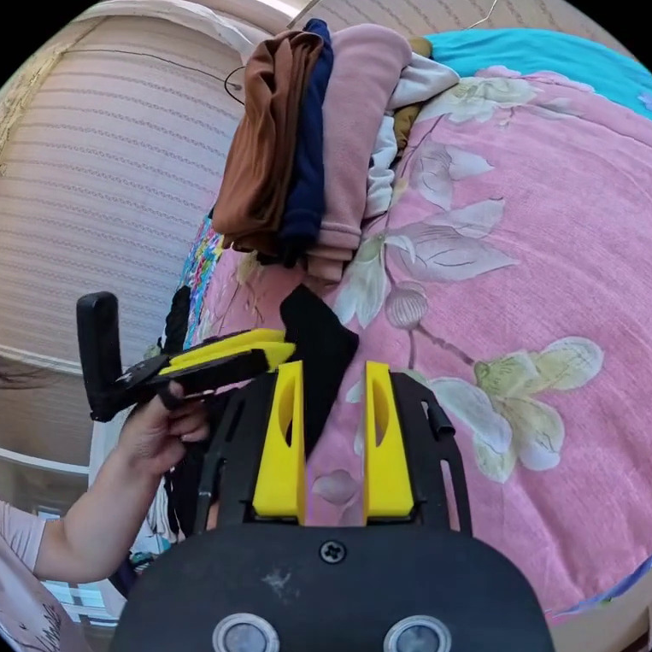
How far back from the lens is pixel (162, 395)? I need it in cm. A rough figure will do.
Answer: 16 centimetres.
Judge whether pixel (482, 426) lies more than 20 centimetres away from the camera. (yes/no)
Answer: no
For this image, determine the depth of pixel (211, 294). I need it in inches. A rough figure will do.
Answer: 26 inches.
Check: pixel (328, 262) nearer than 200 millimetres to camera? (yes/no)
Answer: no
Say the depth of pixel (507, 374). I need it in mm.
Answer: Approximately 108 millimetres.
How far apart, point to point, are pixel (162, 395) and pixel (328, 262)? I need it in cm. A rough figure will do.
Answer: That's roughly 19 centimetres.
